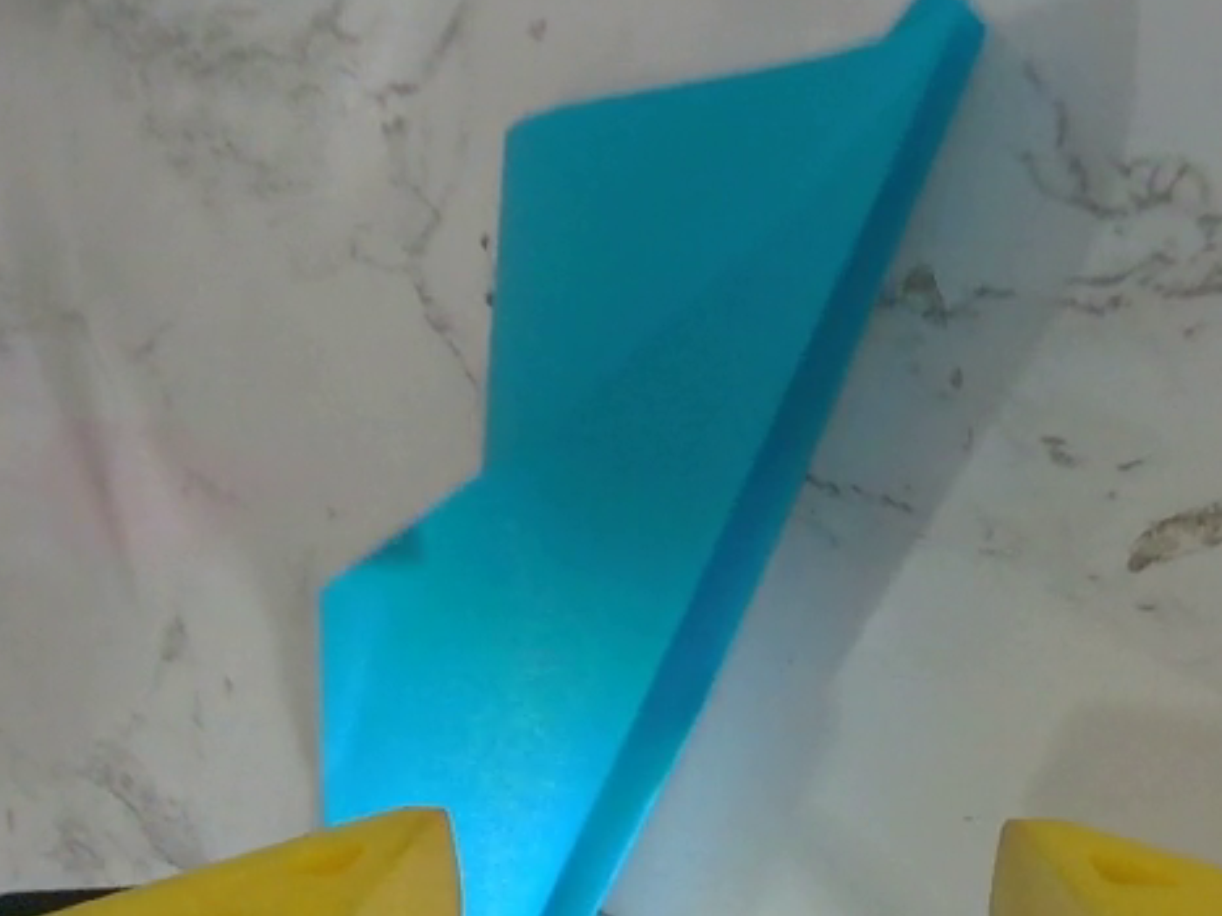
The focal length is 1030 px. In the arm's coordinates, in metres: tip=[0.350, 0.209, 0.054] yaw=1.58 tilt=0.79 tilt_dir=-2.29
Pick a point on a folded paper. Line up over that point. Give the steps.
Folded paper: pixel (645, 540)
Going straight down, the gripper lands at: (932, 779)
Gap right in the image: about -0.045 m
Gap up in the image: about 0.029 m
Image right, in the arm's axes = (cos(yaw), sin(yaw)) = (cos(1.58), sin(1.58)) = (-0.009, 1.000)
Image up, in the arm's axes = (-sin(yaw), cos(yaw)) = (-1.000, -0.009)
Move = gap right * image right + gap up * image up = -0.045 * (-0.009, 1.000) + 0.029 * (-1.000, -0.009) = (-0.029, -0.045) m
Goal = tip + move = (0.350, 0.209) + (-0.029, -0.045) = (0.321, 0.164) m
Distance to move = sqrt((-0.029)^2 + (-0.045)^2) = 0.054 m
Lined up already (within 0.02 m)? 0.054 >= 0.02, so no
